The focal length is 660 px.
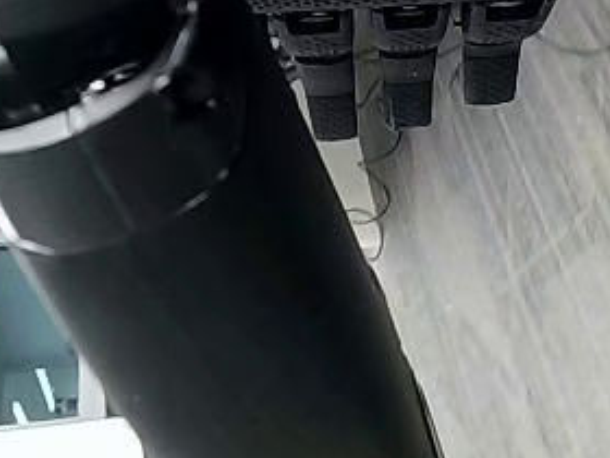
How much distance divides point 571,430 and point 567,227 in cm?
36.2

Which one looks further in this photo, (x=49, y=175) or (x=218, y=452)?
(x=218, y=452)

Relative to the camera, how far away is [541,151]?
1.262 metres

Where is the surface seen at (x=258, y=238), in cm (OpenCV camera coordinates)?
(-0.5, 0.1, 7.6)

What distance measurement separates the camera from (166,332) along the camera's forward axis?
0.078m

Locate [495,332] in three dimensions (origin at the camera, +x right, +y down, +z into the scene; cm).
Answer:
(41.8, 22.6, 145.7)

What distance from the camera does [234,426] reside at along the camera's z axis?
3.42 inches

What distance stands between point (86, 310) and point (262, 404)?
0.084 ft

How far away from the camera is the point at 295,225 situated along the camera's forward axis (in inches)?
3.12

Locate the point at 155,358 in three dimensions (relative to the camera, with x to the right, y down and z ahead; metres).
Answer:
(-0.018, 0.015, 0.080)

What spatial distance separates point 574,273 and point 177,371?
3.968 ft

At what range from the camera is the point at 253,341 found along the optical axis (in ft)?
0.267

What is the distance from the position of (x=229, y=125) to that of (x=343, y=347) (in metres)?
0.036

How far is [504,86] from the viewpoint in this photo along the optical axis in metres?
0.170

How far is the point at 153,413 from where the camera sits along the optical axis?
0.278 ft

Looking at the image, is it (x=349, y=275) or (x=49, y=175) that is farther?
(x=349, y=275)

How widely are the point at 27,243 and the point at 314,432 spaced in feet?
0.147

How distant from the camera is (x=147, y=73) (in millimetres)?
64

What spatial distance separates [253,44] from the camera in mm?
72

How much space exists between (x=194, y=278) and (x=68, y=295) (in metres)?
0.014
